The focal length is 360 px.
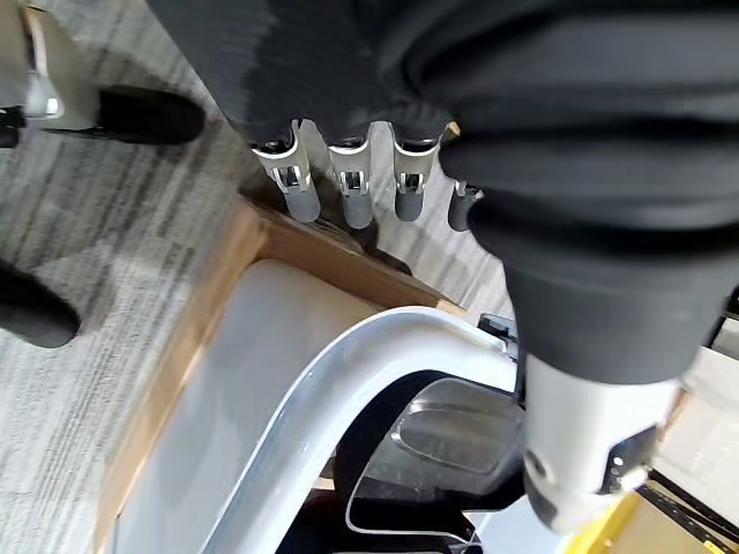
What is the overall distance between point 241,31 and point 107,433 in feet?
2.366

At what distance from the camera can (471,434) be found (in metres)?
0.344

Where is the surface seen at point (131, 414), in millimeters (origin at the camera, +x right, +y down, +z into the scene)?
(-407, 191, 597)

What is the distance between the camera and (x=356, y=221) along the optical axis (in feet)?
0.620

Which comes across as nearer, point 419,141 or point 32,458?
point 419,141

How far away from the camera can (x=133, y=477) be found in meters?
0.456

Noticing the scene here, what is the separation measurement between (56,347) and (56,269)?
0.118m

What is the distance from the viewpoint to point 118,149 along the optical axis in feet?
1.561

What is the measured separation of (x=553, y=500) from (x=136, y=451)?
1.792 ft

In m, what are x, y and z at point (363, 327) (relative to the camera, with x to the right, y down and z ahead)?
(-0.007, 0.013, 0.161)

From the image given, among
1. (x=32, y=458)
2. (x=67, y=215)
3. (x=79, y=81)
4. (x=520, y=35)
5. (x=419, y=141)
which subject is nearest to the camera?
(x=520, y=35)

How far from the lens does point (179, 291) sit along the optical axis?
565mm

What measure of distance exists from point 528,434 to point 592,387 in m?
0.029

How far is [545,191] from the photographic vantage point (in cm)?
5.2

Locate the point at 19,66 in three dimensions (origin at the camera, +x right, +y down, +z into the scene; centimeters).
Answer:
(-25.9, -16.8, 25.4)

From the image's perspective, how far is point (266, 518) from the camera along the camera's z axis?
15.3 cm

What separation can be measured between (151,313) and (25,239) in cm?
17.4

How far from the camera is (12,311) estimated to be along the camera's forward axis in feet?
1.491

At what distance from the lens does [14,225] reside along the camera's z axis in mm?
456

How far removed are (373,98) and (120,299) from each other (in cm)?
59.6

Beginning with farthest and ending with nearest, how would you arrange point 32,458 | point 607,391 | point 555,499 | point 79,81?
point 32,458 → point 79,81 → point 555,499 → point 607,391

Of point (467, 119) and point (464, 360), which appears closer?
point (467, 119)
